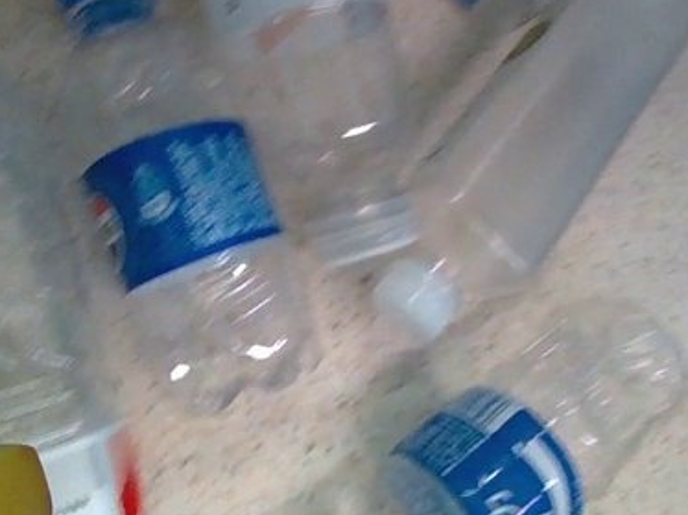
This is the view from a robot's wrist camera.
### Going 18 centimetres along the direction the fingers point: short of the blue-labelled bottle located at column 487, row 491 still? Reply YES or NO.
NO

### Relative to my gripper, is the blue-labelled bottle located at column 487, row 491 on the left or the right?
right

